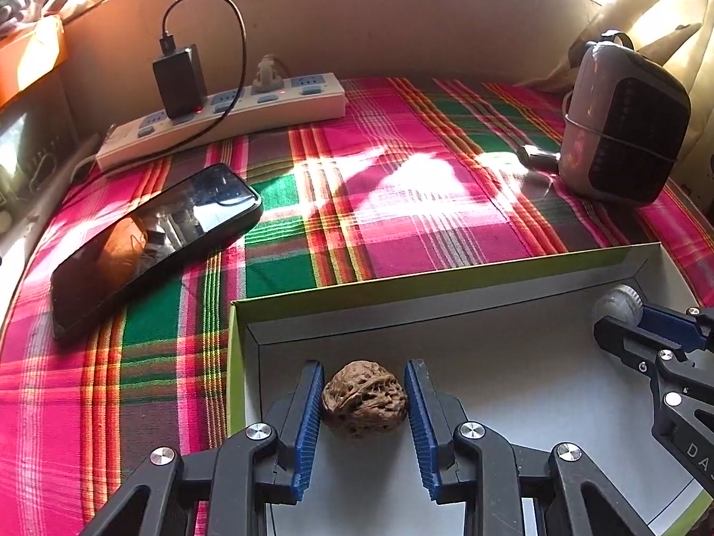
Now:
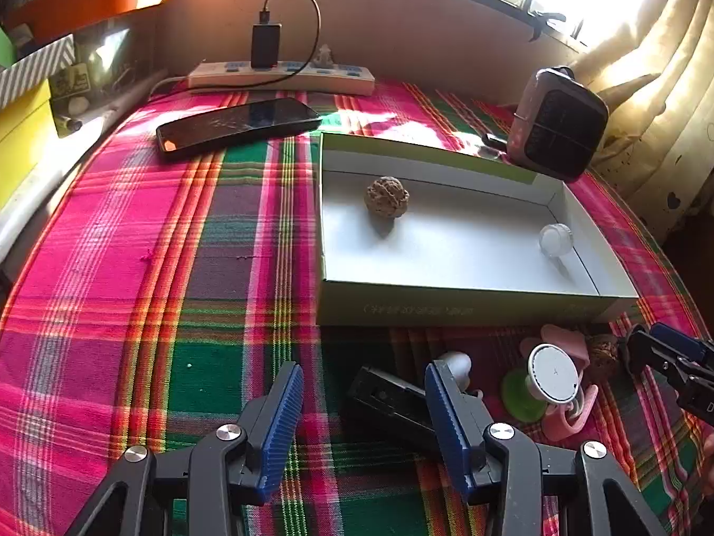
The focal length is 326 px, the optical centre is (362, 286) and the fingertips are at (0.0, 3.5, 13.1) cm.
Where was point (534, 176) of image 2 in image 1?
[625, 252]
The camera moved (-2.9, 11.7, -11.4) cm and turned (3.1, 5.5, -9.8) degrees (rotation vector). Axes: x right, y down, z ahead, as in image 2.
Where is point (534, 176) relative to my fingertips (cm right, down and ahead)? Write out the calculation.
In image 1: (625, 252)
Lens distortion: too large to triangulate
Depth by eye ≈ 26.5 cm
Right of the camera ≈ 16.2 cm
Down from the camera ≈ -10.4 cm
From the fingertips = (right, down, depth) − fingertips = (16.2, -10.4, 26.5) − (0.0, 3.5, 13.1) = (16.2, -13.9, 13.4) cm
Between the fingers? no
